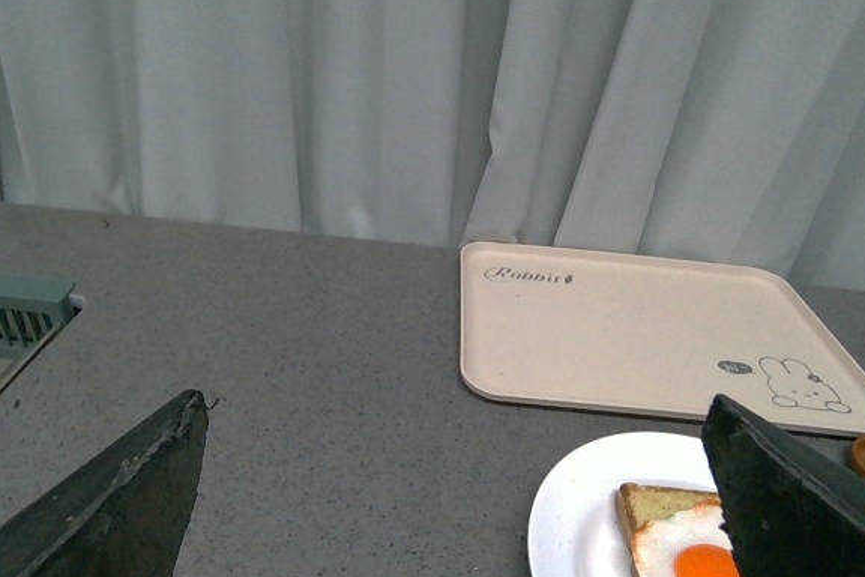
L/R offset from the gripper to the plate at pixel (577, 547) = 105 millimetres right.
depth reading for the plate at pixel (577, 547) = 376 millimetres.
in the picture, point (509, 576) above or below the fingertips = Below.
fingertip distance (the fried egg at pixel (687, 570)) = 321 millimetres.
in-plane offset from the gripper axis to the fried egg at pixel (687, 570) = 160 millimetres right, then 240 millimetres down.
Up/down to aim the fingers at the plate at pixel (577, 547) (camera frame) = Down.
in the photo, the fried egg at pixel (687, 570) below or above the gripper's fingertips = Below.
